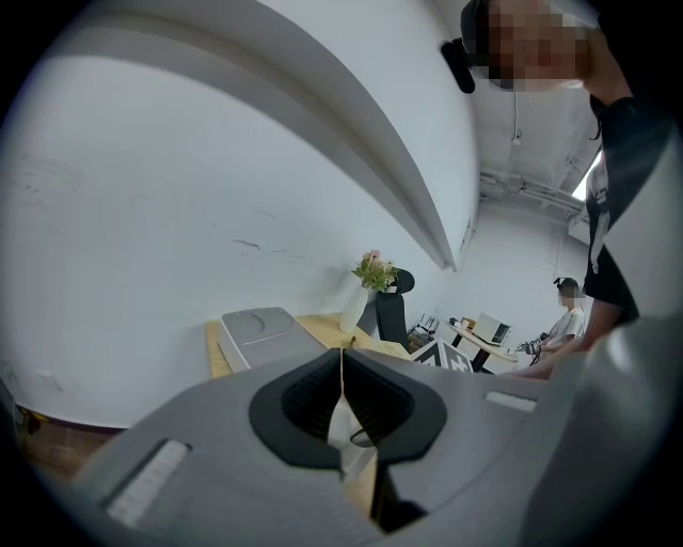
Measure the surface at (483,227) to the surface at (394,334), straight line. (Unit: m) 3.633 metres
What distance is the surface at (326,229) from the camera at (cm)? 59.9 centimetres
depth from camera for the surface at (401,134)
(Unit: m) 0.448 metres
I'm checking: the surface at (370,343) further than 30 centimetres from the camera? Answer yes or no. yes
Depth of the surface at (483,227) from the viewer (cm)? 281.5 centimetres
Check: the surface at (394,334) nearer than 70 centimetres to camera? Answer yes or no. no
